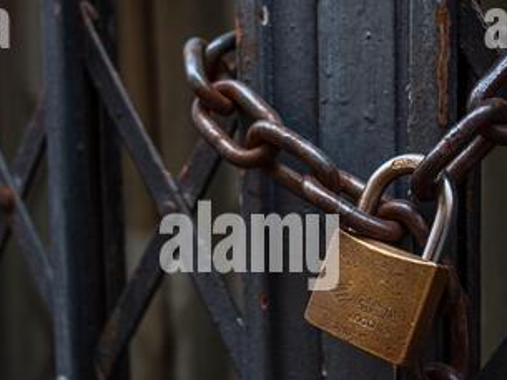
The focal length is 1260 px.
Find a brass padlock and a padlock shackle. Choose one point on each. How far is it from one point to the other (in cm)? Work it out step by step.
Brass padlock: at (384, 279), depth ≈ 46.9 cm
Padlock shackle: at (443, 199), depth ≈ 48.0 cm
Gap across the image ≈ 3.8 cm
Depth gap = 48.0 - 46.9 = 1.1 cm
Straight-line distance = sqrt(gap across the image^2 + depth gap^2) = sqrt(3.8^2 + 1.1^2) = 4.0 cm
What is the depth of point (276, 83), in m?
0.575
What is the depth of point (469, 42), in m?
0.536
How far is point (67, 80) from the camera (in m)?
0.668
